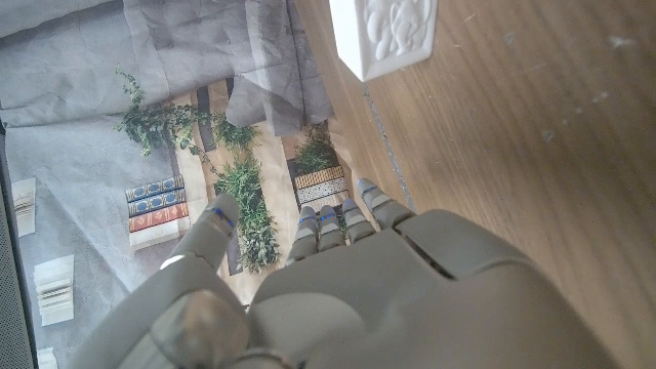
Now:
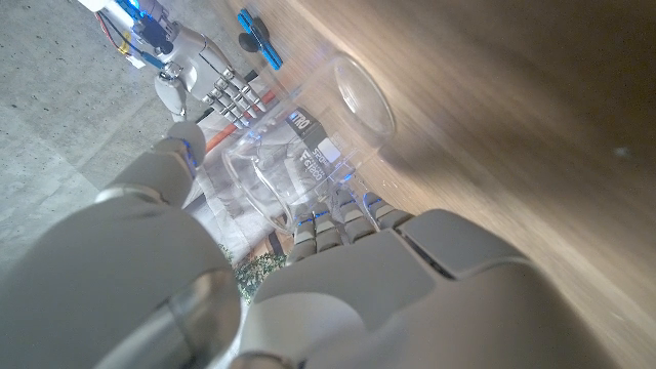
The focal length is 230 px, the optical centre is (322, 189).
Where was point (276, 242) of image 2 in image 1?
[205, 97]
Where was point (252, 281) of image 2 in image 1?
[158, 128]
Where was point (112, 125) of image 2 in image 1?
out of view
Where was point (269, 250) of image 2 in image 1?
[192, 103]
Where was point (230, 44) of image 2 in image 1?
out of view
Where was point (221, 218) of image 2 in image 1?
[140, 43]
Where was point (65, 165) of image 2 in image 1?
out of view
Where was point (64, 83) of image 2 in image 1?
out of view
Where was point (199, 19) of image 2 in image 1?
out of view
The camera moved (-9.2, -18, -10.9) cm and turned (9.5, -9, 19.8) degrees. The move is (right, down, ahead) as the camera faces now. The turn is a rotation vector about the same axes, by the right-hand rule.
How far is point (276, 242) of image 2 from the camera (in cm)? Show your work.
In image 1: (205, 97)
Lens distortion: small, but non-square pixels can throw off triangulation
Depth ≈ 77.4 cm
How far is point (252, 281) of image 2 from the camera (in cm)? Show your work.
In image 1: (158, 128)
Lens distortion: small, but non-square pixels can throw off triangulation
Depth ≈ 72.9 cm
